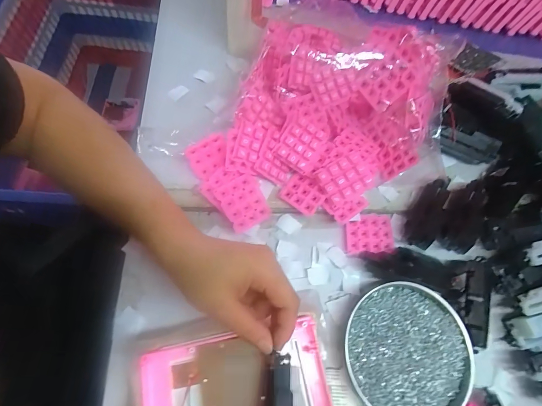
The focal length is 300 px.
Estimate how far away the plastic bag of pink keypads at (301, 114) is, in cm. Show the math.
Opposite edges: (185, 153), (422, 153)
Physical size ≈ 29.3 cm
Size in pixels = 422 − 185 = 237 px
Depth = focal length × physical size / size in pixels = 300 × 29.3 / 237 = 37.1 cm
